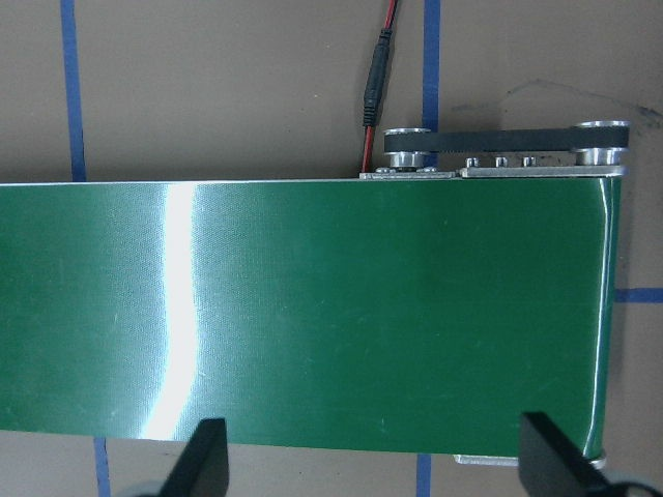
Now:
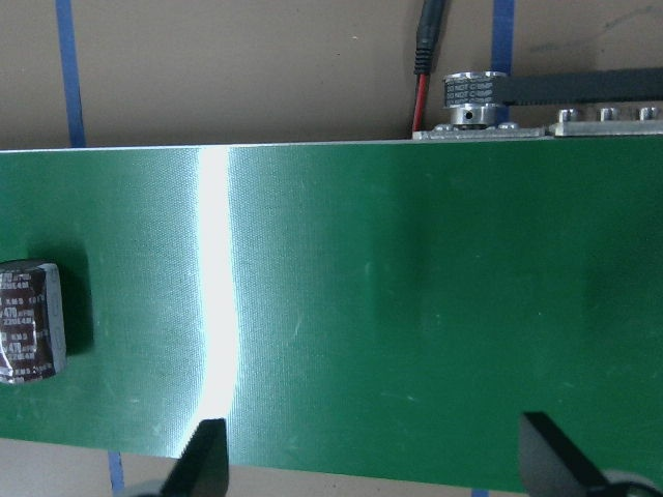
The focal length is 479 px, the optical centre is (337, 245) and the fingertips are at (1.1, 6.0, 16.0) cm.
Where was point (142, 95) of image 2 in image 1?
[137, 138]
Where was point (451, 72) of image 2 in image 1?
[390, 127]
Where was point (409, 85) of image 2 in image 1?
[359, 134]
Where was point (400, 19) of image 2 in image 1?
[351, 83]
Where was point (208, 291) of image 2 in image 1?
[172, 297]
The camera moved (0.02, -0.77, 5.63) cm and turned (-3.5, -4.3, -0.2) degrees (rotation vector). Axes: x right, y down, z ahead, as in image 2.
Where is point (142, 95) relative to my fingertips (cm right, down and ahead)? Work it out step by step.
Same point in image 1: (137, 138)
Lens distortion: small
Corrected for the turn = (137, 138) rotated by (3.5, 4.3, 0.2) degrees = (176, 110)
Shift in x = 176 - 142 = 34 px
Pixels from centre = 176 - 337 = -161 px
Depth = (focal length * move right - pixels from centre * move ahead) / shift = (479 * 0.02 - (-161) * 5.63) / 34 = (9.58 - (-906.43)) / 34 = 916.01 / 34 = 26.9 cm
Right of the camera = (x - centre x) * depth / focal length = (142 - 337) * 26.9 / 479 = -11.0 cm
Down from the camera = (y - centre y) * depth / focal length = (95 - 245) * 26.9 / 479 = -8.4 cm
Offset = (right, down, depth) - fingertips = (-11.0, -8.4, 26.9) - (1.1, 6.0, 16.0) = (-12.1, -14.4, 10.9) cm
Between the fingers? no
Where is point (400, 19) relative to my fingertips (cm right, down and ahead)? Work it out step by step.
Same point in image 1: (351, 83)
Lens distortion: small
Corrected for the turn = (351, 83) rotated by (3.5, 4.3, 0.2) degrees = (389, 49)
Shift in y = 49 - 19 = 30 px
Pixels from centre = 49 - 245 = -196 px
Depth = (focal length * move down - pixels from centre * move ahead) / shift = (479 * (-0.77) - (-196) * 5.63) / 30 = (-368.83 - (-1103.48)) / 30 = 734.65 / 30 = 24.5 cm
Right of the camera = (x - centre x) * depth / focal length = (400 - 337) * 24.5 / 479 = 3.2 cm
Down from the camera = (y - centre y) * depth / focal length = (19 - 245) * 24.5 / 479 = -11.6 cm
Offset = (right, down, depth) - fingertips = (3.2, -11.6, 24.5) - (1.1, 6.0, 16.0) = (2.1, -17.6, 8.5) cm
Between the fingers? no
